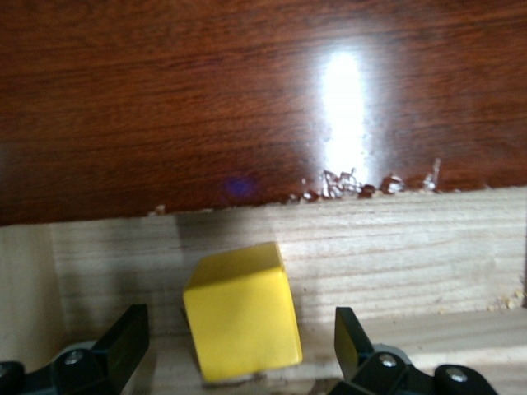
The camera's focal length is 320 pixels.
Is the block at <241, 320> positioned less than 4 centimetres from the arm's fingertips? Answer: yes
